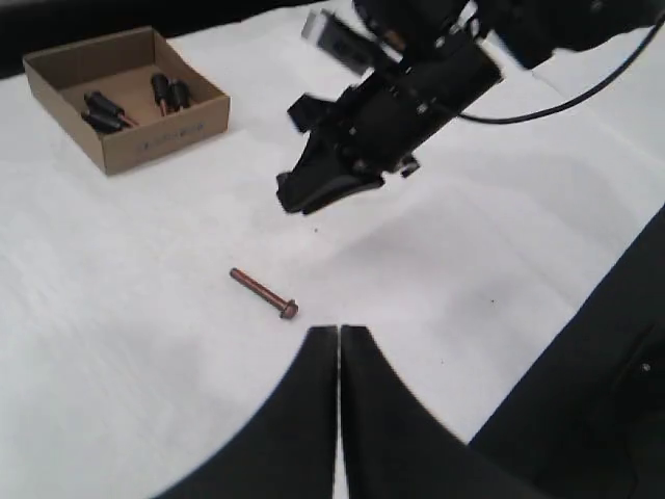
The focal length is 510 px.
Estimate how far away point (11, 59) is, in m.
0.613
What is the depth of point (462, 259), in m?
0.565
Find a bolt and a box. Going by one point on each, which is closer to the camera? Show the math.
Bolt: at (262, 292), depth ≈ 47.2 cm
Box: at (156, 140), depth ≈ 53.5 cm
Comparison: 47.2 < 53.5
Closer: bolt
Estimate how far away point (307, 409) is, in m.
0.081
